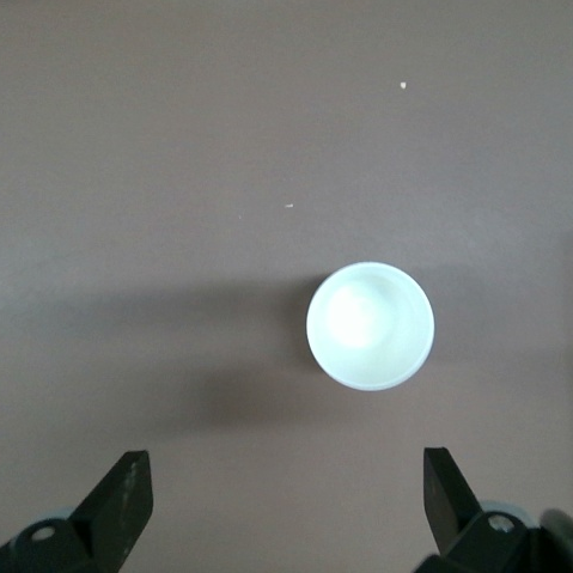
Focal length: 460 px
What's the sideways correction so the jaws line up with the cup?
Right 0.053 m
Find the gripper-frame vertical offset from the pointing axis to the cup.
Up 0.011 m
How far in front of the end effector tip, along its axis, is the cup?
0.184 m
